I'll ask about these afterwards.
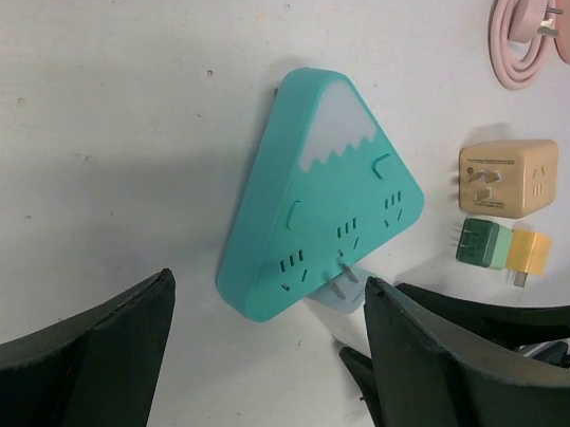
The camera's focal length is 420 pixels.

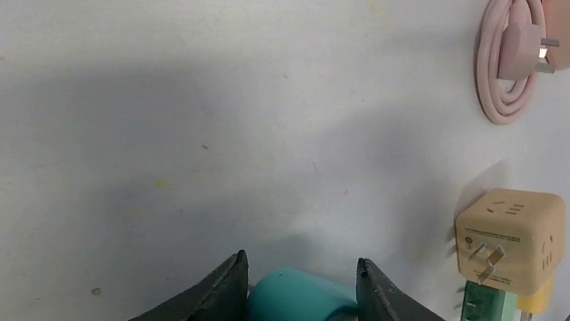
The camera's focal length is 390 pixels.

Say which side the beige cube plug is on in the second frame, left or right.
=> right
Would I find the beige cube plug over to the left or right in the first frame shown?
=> right
